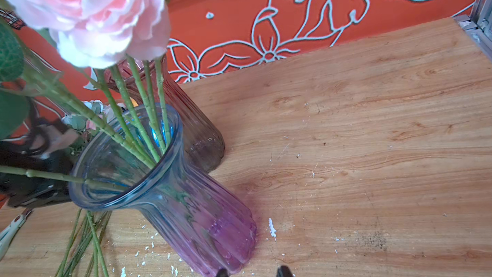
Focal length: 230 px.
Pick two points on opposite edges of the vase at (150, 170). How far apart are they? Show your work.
Physical size ≈ 21.8 cm
Edge pixels: (93, 138), (256, 230)
Size in pixels = √((256 - 93)² + (230 - 138)²) = 187 px
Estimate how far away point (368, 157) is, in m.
0.359
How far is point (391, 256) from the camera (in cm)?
27.6
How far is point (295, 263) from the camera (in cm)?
30.3
